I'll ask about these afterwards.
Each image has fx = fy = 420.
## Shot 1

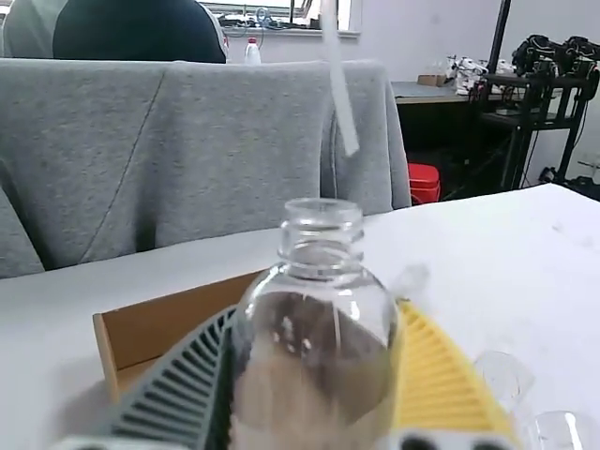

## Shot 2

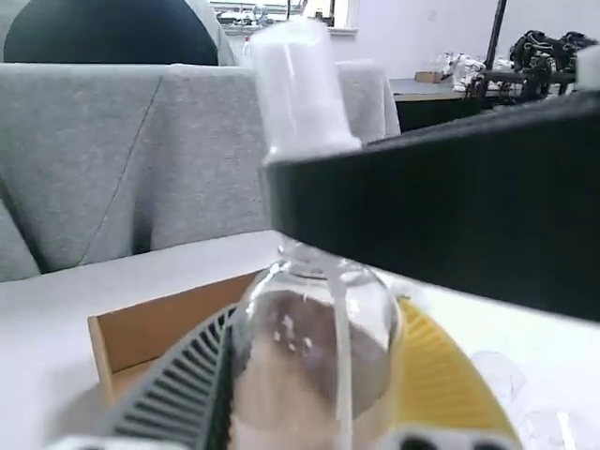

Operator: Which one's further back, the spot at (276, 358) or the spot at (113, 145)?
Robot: the spot at (113, 145)
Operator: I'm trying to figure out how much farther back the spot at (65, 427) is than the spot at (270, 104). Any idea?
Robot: 170 millimetres
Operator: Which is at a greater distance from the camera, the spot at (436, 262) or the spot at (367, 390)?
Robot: the spot at (367, 390)
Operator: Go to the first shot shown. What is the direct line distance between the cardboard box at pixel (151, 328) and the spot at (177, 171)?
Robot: 181 millimetres
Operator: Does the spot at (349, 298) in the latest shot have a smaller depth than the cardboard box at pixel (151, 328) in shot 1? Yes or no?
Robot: yes
